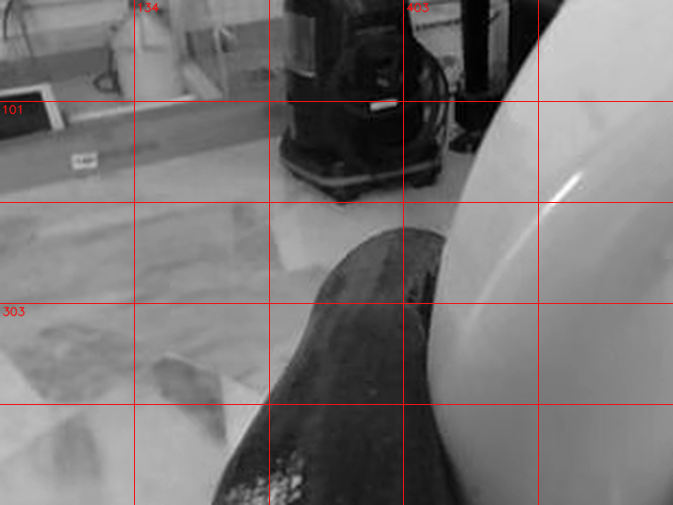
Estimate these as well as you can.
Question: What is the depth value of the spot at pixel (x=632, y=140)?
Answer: 7.2 centimetres.

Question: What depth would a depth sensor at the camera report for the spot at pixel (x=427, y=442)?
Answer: 6.3 centimetres.

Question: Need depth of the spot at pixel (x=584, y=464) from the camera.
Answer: 5.9 centimetres.

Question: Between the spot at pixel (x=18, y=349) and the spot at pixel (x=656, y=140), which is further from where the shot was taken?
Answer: The spot at pixel (x=18, y=349).

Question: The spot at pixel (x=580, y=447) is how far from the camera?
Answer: 5.8 centimetres.

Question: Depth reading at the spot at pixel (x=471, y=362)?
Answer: 6.0 centimetres.

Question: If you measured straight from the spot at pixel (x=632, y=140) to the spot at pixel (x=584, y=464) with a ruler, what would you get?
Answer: 2.9 centimetres.

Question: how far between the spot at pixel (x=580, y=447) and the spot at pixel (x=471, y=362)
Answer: 0.9 centimetres.

